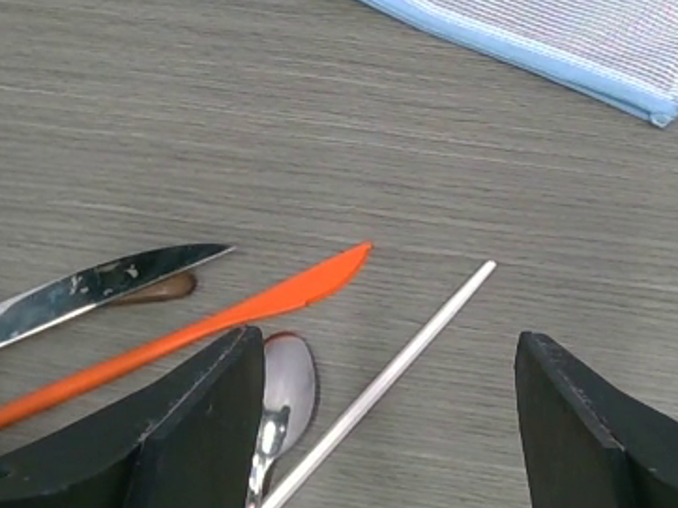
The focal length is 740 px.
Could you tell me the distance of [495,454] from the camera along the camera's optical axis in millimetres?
286

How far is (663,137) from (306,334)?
178 mm

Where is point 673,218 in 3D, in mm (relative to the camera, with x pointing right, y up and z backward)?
(143, 15, -302)

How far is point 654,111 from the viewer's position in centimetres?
31.0

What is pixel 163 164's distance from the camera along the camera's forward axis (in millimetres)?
337

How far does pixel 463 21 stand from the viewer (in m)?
0.33

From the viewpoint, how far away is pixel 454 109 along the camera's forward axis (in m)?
0.33

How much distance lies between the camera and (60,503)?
6.6 cm

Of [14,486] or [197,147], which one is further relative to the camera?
[197,147]

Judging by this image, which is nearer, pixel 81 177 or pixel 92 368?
pixel 92 368

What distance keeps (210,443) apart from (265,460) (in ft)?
0.62

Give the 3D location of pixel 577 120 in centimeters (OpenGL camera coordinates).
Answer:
(10.6, 5.9, -32.0)

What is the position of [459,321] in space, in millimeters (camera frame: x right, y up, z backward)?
(50, -28, -302)

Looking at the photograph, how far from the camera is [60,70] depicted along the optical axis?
1.173ft

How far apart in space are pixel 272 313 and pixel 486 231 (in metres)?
0.10

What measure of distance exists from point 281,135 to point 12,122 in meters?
0.13

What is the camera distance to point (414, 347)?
0.30 metres

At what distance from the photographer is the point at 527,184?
0.31 metres

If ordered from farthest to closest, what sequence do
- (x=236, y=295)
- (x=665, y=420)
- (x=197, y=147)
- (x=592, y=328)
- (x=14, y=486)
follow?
(x=197, y=147)
(x=236, y=295)
(x=592, y=328)
(x=665, y=420)
(x=14, y=486)

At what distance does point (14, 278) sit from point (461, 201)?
19.8cm

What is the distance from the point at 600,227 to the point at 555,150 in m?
0.04

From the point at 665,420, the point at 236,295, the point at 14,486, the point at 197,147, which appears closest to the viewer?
the point at 14,486

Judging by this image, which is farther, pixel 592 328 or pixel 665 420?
pixel 592 328
